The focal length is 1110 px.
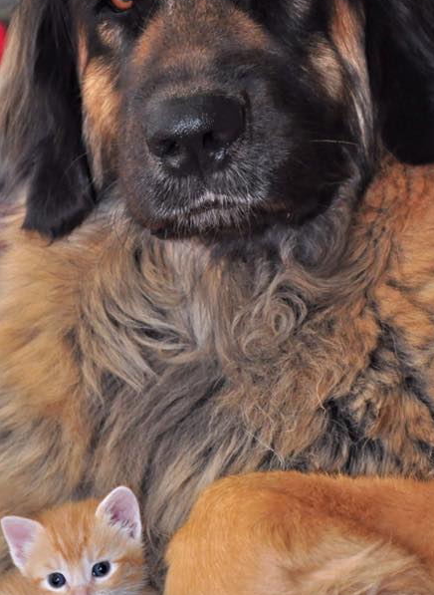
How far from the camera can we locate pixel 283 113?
1362mm

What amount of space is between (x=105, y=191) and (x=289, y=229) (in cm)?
30

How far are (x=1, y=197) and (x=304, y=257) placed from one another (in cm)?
54

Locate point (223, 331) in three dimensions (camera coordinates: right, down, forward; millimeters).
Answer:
(9, 46, 1517)

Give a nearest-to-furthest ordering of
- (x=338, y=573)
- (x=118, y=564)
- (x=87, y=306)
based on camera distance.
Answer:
(x=338, y=573) < (x=118, y=564) < (x=87, y=306)

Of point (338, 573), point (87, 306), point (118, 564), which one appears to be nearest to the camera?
point (338, 573)

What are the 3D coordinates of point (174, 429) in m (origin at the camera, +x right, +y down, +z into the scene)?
(-0.06, 0.18, 1.47)

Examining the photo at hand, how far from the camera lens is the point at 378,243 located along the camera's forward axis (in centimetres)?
145

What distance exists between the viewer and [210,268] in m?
1.57

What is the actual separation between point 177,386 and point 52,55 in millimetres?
543

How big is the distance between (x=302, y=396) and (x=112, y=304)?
318mm

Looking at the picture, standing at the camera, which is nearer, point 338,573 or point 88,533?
point 338,573

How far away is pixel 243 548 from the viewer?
1.10 m

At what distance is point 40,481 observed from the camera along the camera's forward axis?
1.49m

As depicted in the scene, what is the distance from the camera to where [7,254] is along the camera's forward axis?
1699 millimetres

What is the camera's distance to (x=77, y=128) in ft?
5.49

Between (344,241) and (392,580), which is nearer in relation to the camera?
(392,580)

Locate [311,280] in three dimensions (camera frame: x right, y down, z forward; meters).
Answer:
(0.13, -0.02, 1.49)

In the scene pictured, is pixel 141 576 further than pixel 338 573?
Yes

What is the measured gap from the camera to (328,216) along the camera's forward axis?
1.50 m

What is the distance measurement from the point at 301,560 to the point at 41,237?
73cm

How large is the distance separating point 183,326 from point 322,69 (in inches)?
15.8

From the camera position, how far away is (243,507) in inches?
45.2
